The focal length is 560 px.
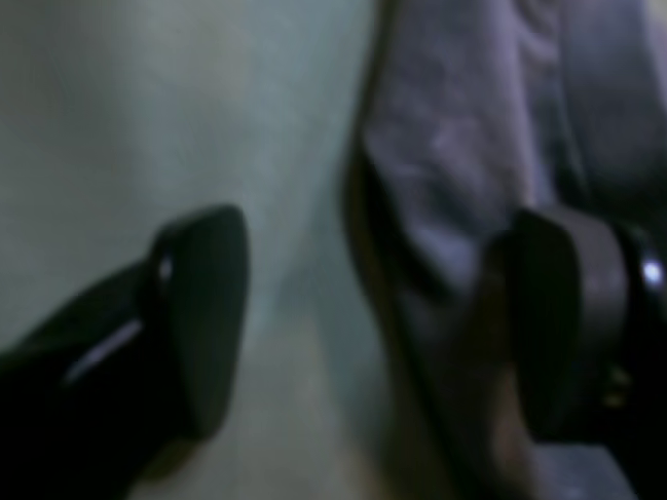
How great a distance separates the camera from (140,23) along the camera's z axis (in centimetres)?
12.3

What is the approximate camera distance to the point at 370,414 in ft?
0.412

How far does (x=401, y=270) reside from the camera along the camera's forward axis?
0.121 meters

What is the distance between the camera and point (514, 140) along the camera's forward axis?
111 mm

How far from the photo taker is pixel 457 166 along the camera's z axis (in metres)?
0.109

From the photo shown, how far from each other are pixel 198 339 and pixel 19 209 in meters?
0.052

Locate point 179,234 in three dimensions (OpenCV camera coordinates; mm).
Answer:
(-22, -2, 82)

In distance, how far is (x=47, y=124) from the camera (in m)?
0.117

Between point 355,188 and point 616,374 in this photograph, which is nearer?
point 616,374

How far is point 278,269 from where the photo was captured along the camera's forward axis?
0.125m

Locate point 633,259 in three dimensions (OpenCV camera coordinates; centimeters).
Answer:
(4.5, 0.1, 8.0)

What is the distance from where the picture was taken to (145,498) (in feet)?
0.377

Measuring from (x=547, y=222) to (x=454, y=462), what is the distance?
0.221ft

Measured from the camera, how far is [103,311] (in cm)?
7.9

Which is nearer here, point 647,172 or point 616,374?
point 616,374

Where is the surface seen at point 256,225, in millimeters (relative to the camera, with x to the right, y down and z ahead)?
(-17, -5, 126)

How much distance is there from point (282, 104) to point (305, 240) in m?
0.031

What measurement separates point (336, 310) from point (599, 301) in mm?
62

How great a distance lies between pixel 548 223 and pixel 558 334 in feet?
0.061

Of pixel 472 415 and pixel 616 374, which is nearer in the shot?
pixel 616 374

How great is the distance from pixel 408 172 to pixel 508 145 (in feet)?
0.070
